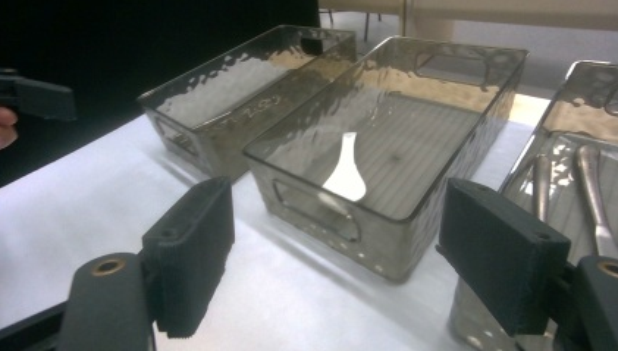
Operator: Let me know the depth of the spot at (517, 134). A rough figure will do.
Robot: 342 mm
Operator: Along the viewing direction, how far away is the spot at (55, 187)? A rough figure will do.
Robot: 413 mm
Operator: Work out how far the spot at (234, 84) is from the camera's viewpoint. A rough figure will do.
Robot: 487 mm
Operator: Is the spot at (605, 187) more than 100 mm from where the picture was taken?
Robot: Yes
